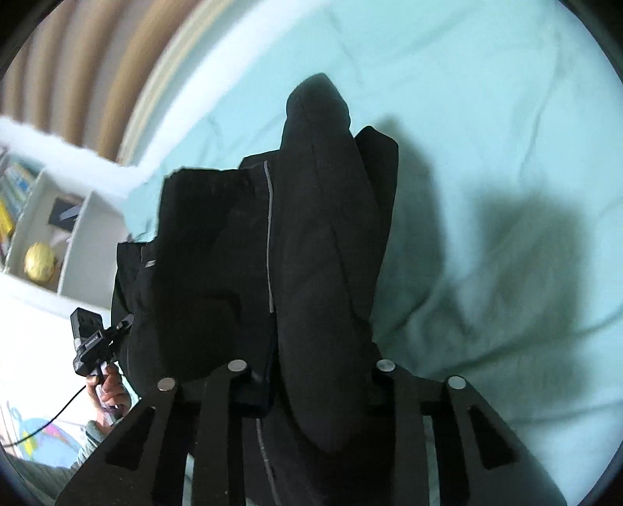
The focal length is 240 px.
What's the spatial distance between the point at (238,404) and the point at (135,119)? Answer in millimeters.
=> That's roughly 876 millimeters.
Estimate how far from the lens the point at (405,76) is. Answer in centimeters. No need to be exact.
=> The depth is 18 centimeters.
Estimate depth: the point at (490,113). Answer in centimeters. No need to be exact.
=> 13 centimeters from the camera.
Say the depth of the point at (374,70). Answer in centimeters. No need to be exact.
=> Approximately 21 centimeters.
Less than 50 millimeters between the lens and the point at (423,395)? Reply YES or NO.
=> NO
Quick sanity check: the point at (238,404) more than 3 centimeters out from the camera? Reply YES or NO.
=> YES
